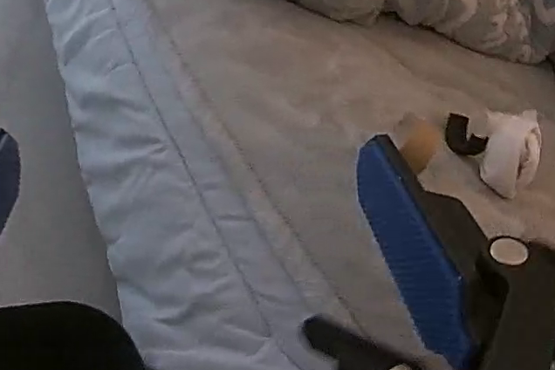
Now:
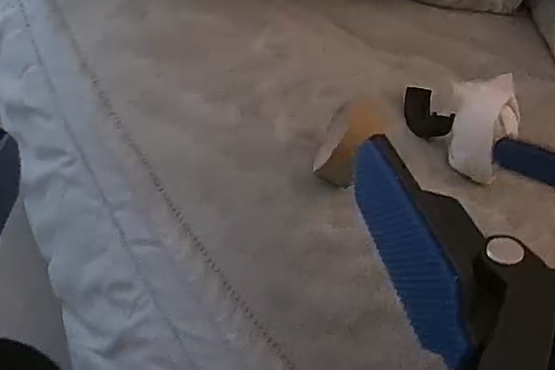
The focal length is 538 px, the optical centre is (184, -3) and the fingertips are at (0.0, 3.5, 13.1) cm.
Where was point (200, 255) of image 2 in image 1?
[286, 227]
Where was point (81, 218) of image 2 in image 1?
[166, 199]
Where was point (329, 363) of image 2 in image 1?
[388, 322]
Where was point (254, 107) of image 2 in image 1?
[329, 115]
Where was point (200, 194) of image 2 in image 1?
[288, 179]
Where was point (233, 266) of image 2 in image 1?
[313, 239]
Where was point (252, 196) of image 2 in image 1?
[330, 185]
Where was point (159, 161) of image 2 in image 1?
[253, 150]
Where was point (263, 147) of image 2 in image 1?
[338, 147]
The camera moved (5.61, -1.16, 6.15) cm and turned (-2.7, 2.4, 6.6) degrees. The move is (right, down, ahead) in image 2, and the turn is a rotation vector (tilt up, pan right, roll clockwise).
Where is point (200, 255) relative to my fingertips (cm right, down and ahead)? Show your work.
Match in image 1: (286, 227)
Lens distortion: too large to triangulate
Estimated depth ≈ 24.9 cm
Right of the camera ≈ 0.8 cm
Down from the camera ≈ 13.0 cm
Offset = (right, down, depth) - fingertips = (0.8, 13.0, 24.9) - (0.0, 3.5, 13.1) = (0.8, 9.5, 11.8) cm
Is that point where the fingertips would close? no
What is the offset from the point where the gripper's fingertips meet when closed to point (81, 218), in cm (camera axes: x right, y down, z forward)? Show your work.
Match in image 1: (166, 199)
Lens distortion: too large to triangulate
Estimated depth ≈ 33.2 cm
Right of the camera ≈ -6.9 cm
Down from the camera ≈ 14.7 cm
Offset = (right, down, depth) - fingertips = (-6.9, 14.7, 33.2) - (0.0, 3.5, 13.1) = (-6.9, 11.2, 20.1) cm
Is that point where the fingertips would close? no
